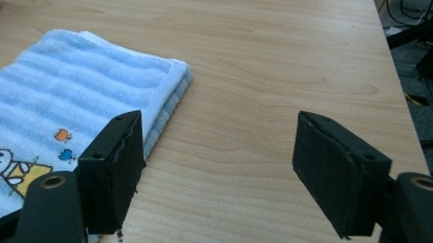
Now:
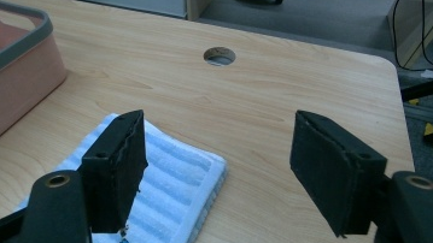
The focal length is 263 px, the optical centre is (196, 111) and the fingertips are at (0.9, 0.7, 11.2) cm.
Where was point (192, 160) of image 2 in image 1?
[149, 65]
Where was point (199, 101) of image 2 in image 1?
[158, 20]
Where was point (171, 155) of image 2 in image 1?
[123, 65]
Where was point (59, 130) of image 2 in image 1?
out of view
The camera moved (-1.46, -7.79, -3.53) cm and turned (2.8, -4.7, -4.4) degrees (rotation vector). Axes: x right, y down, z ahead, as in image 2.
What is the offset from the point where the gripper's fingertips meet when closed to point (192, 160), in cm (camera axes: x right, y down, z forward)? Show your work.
Match in image 1: (149, 65)
Lens distortion: small
Corrected for the turn = (149, 65) rotated by (-2.8, 4.7, 4.4) degrees = (174, 76)
Parallax in y = 76 - 160 = -84 px
Pixels from centre = 76 - 111 = -35 px
Depth = (focal length * move down - pixels from centre * move ahead) / parallax = (263 * (-7.79) - (-35) * (-3.53)) / (-84) = (-2048.77 - 123.55) / (-84) = -2172.32 / (-84) = 25.9 cm
Right of the camera = (x - centre x) * depth / focal length = (192 - 196) * 25.9 / 263 = -0.4 cm
Down from the camera = (y - centre y) * depth / focal length = (160 - 111) * 25.9 / 263 = 4.8 cm
From the fingertips = (right, down, depth) - fingertips = (-0.4, 4.8, 25.9) - (0.9, 0.7, 11.2) = (-1.3, 4.1, 14.7) cm
Is that point where the fingertips would close? no
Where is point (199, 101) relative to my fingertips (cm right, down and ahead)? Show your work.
Match in image 1: (158, 20)
Lens distortion: small
Corrected for the turn = (158, 20) rotated by (-2.8, 4.7, 4.4) degrees = (187, 33)
Parallax in y = 33 - 101 = -68 px
Pixels from centre = 33 - 111 = -78 px
Depth = (focal length * move down - pixels from centre * move ahead) / parallax = (263 * (-7.79) - (-78) * (-3.53)) / (-68) = (-2048.77 - 275.34) / (-68) = -2324.11 / (-68) = 34.2 cm
Right of the camera = (x - centre x) * depth / focal length = (199 - 196) * 34.2 / 263 = 0.4 cm
Down from the camera = (y - centre y) * depth / focal length = (101 - 111) * 34.2 / 263 = -1.3 cm
From the fingertips = (right, down, depth) - fingertips = (0.4, -1.3, 34.2) - (0.9, 0.7, 11.2) = (-0.5, -2.0, 23.0) cm
Is that point where the fingertips would close? no
